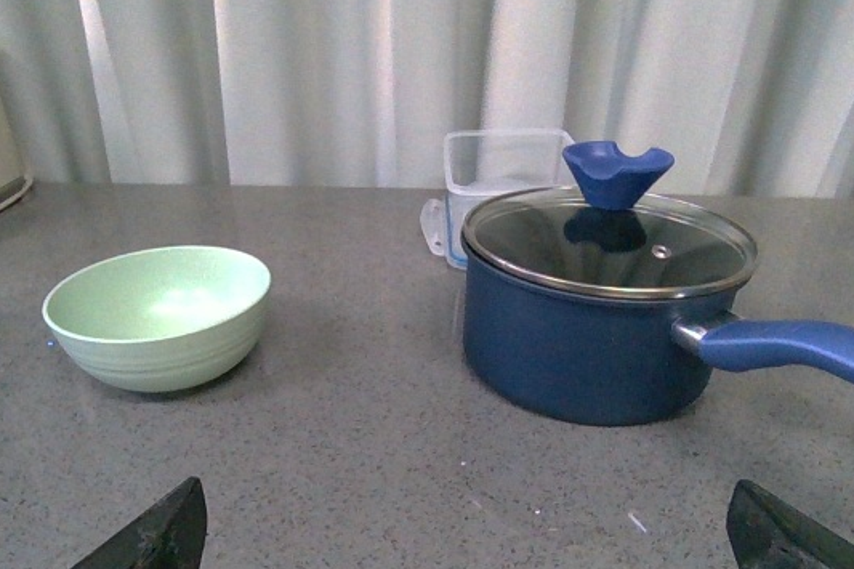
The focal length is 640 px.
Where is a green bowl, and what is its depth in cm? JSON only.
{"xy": [156, 319], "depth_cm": 45.2}
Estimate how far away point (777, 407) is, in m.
0.39
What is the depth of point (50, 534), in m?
0.30
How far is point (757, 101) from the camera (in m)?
0.73
